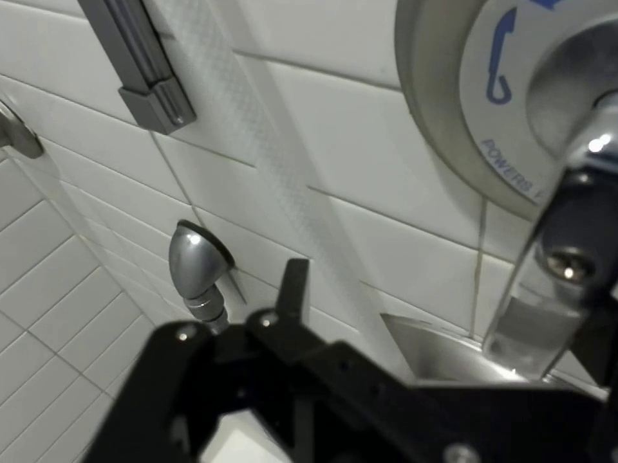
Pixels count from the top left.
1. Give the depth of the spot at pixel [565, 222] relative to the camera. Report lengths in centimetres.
Depth: 8.5 cm.
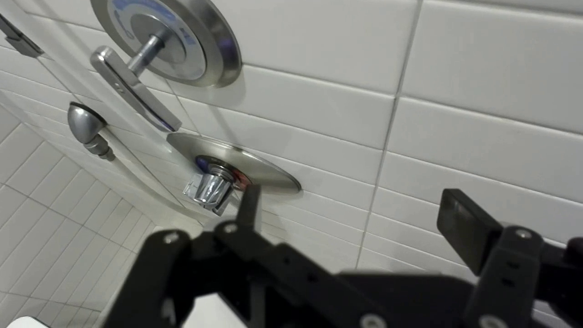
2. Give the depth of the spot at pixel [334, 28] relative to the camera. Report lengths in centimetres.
Depth: 21.5 cm.
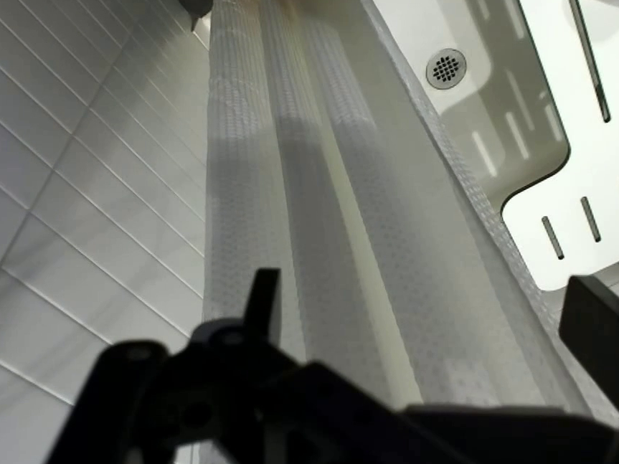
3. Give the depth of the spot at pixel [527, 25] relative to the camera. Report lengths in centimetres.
Depth: 86.8 cm.
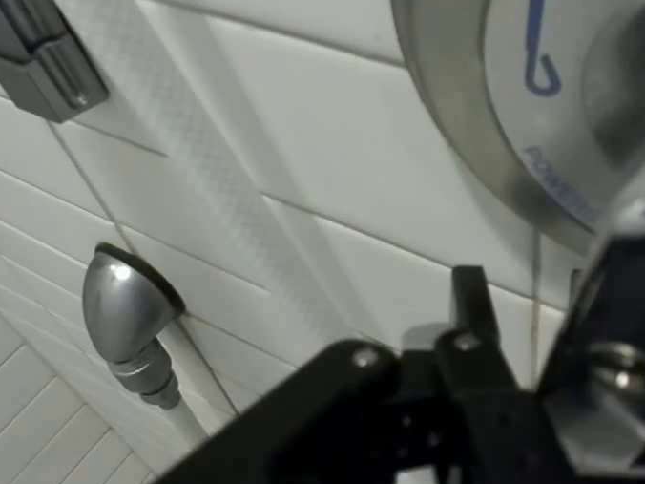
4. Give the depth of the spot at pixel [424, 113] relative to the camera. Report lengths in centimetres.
Depth: 17.2 cm.
